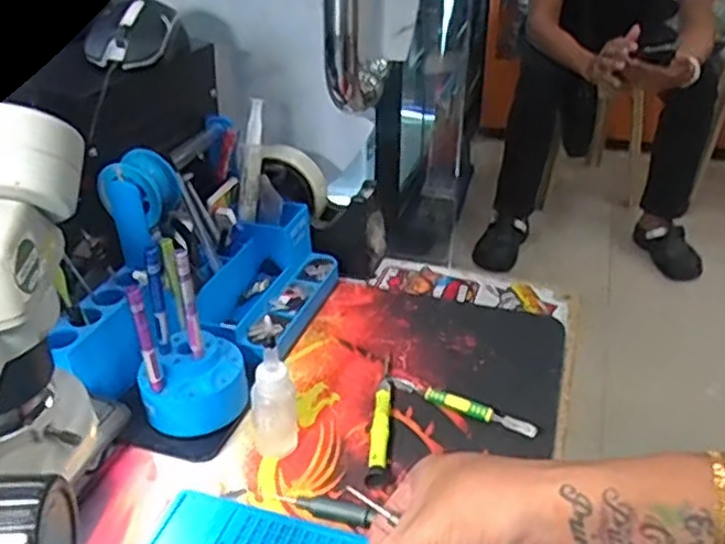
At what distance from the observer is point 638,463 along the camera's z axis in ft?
1.11

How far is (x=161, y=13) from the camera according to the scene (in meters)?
0.60

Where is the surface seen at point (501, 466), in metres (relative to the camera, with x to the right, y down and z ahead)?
(0.068, 0.095, 0.359)

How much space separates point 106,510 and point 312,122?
441 millimetres

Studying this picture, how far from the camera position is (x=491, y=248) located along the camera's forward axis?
211.0 cm

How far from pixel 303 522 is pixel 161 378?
14.0 centimetres

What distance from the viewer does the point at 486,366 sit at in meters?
0.60

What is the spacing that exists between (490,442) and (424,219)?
1.52 meters

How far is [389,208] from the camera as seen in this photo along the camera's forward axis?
1.94 m

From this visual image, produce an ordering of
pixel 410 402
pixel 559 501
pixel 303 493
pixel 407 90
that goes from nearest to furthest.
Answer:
pixel 559 501
pixel 303 493
pixel 410 402
pixel 407 90

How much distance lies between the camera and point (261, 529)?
46.6 cm

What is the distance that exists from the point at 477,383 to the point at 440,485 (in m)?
0.23

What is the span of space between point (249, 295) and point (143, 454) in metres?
0.18

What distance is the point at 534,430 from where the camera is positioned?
1.735 ft

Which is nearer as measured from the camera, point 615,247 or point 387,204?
point 387,204

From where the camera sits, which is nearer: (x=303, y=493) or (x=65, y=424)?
(x=65, y=424)

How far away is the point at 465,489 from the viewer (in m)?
0.35

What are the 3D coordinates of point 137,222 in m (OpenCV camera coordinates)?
(-0.173, -0.038, 0.566)

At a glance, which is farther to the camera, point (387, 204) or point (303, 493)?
point (387, 204)

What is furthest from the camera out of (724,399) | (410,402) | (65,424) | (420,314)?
(724,399)

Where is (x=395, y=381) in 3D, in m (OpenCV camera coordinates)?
(0.026, 0.086, 0.582)

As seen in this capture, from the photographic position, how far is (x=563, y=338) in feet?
2.09
